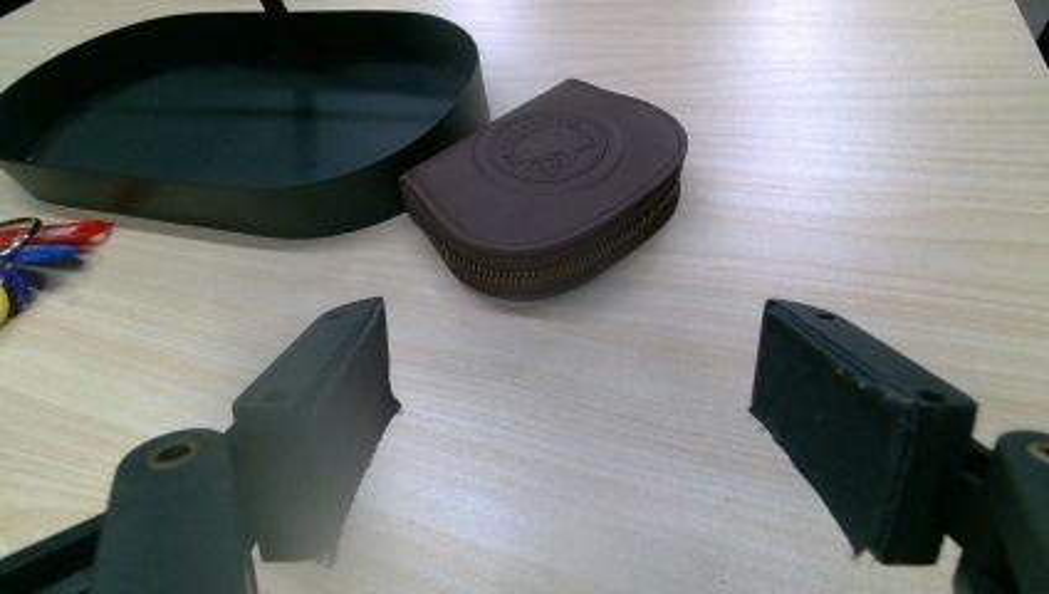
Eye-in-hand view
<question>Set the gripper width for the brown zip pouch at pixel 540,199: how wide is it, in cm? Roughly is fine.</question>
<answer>roughly 11 centimeters</answer>
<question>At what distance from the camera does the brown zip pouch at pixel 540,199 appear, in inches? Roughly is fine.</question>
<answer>8 inches from the camera.</answer>
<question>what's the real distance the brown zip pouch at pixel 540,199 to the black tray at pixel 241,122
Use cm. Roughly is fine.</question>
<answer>About 21 centimeters, straight-line.</answer>
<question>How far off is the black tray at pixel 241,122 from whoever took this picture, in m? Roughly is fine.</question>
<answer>About 0.31 meters from the camera.</answer>
